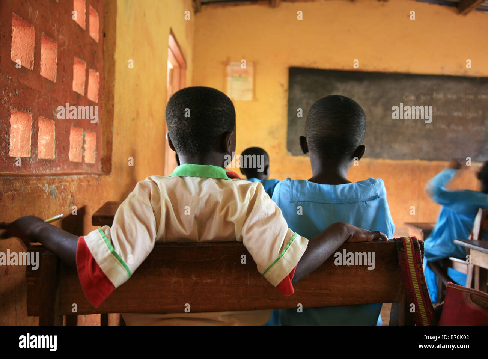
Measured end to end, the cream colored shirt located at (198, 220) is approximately 17.6 inches.
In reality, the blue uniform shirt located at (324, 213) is 13.5 inches wide.
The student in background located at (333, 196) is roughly 11.1 inches across.
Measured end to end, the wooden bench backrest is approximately 28.5 inches.
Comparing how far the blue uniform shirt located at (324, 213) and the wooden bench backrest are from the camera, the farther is the blue uniform shirt.
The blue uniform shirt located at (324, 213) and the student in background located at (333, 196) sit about 1.9 inches from each other.
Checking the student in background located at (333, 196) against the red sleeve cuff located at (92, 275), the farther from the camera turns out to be the student in background.
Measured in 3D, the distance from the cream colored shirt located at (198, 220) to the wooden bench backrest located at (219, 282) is 5.4 inches.
